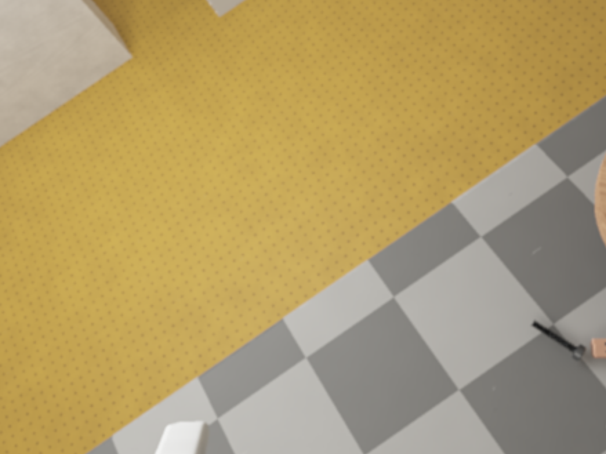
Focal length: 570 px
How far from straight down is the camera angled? 25°.
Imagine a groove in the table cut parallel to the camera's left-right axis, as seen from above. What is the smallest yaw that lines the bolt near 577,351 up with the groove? 39°.
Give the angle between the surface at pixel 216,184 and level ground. 0°.
